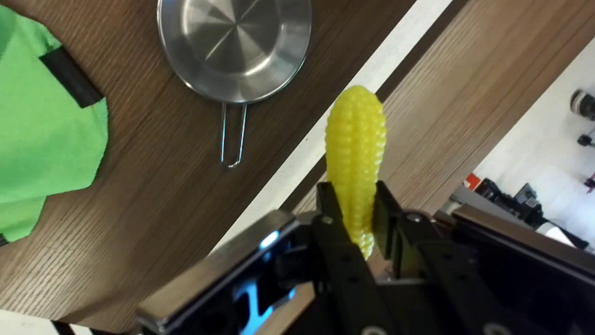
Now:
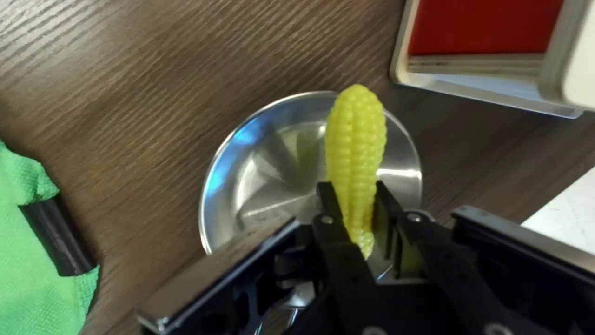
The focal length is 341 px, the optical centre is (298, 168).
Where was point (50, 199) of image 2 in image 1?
[58, 49]
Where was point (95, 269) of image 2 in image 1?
[104, 99]
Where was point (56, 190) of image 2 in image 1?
[60, 42]
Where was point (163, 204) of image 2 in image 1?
[135, 45]
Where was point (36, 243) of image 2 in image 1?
[58, 85]
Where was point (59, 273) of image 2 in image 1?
[80, 105]
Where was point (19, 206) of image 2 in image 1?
[39, 58]
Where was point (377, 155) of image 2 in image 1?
moved
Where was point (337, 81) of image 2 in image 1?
out of view
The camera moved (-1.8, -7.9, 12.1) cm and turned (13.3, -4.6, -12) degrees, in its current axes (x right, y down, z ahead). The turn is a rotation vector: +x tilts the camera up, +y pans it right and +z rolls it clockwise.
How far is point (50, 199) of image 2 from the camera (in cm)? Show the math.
Same point in image 1: (58, 49)
Lens distortion: small
Corrected for the turn = (58, 49) rotated by (-13.3, 4.6, 12) degrees = (128, 97)
Disparity in y = 97 - 199 = -102 px
Pixels from centre = 97 - 168 = -71 px
Depth = (focal length * move down - pixels from centre * move ahead) / disparity = (341 * (-7.9) - (-71) * 12.1) / (-102) = (-2693.9 - (-859.1)) / (-102) = -1834.8 / (-102) = 18.0 cm
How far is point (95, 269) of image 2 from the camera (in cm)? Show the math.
Same point in image 1: (104, 99)
Lens distortion: small
Corrected for the turn = (104, 99) rotated by (-13.3, 4.6, 12) degrees = (153, 146)
Disparity in y = 146 - 269 = -123 px
Pixels from centre = 146 - 168 = -22 px
Depth = (focal length * move down - pixels from centre * move ahead) / disparity = (341 * (-7.9) - (-22) * 12.1) / (-123) = (-2693.9 - (-266.2)) / (-123) = -2427.7 / (-123) = 19.7 cm
